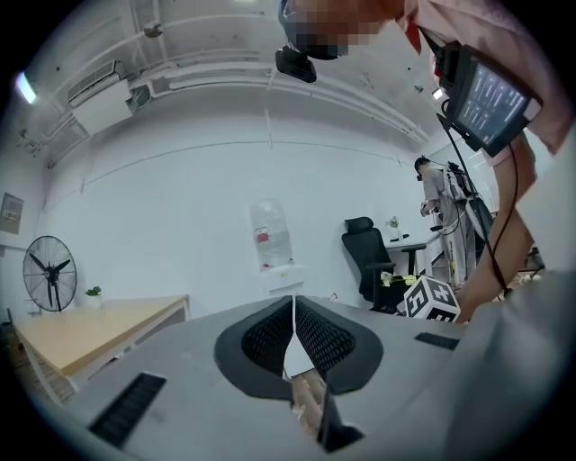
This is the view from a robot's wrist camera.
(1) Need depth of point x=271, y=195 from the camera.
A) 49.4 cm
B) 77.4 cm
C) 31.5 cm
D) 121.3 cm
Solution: D) 121.3 cm
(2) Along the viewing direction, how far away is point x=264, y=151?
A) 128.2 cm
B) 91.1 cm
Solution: A) 128.2 cm
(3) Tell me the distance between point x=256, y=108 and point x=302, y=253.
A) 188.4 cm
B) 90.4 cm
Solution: A) 188.4 cm
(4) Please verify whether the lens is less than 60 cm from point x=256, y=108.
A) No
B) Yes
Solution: A) No
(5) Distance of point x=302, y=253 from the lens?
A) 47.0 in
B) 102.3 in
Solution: A) 47.0 in
